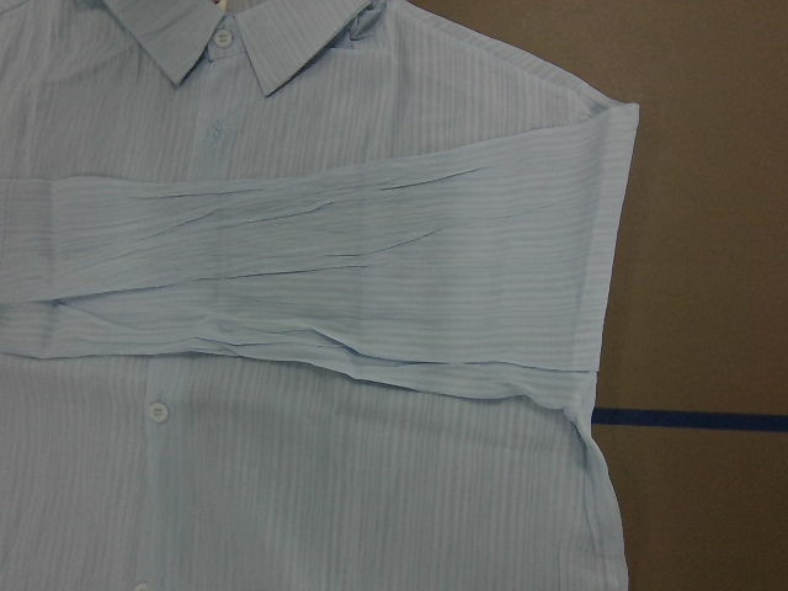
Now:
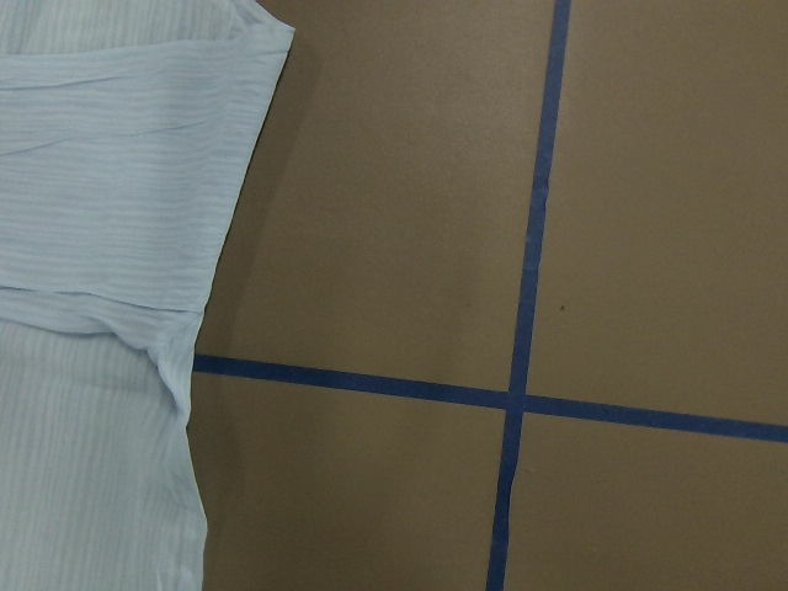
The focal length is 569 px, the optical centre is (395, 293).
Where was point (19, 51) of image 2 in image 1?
[396, 154]
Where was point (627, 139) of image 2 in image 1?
out of view
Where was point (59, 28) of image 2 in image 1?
[427, 131]
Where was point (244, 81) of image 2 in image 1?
[608, 159]
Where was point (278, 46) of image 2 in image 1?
[633, 124]
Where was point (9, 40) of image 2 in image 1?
[386, 146]
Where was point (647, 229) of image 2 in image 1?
out of view
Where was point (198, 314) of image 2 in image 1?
[596, 373]
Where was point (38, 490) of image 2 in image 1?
[471, 547]
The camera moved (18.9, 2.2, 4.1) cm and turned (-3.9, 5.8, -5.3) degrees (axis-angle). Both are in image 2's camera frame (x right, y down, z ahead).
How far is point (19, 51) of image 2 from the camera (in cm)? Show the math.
In image 1: (396, 154)
Lens distortion: small
With the camera's turn undone = (396, 154) rotated by (3.9, -5.8, 5.3) degrees = (353, 110)
Parallax in x = 353 - 19 = 334 px
Pixels from centre = 353 - 395 = -42 px
Depth = (focal length * move right - pixels from centre * move ahead) / parallax = (569 * 18.9 - (-42) * 4.1) / 334 = (10754.1 - (-172.2)) / 334 = 10926.3 / 334 = 32.7 cm
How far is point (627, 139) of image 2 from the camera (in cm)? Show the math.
In image 1: out of view, so can't triangulate
Estimated depth ≈ 34.1 cm
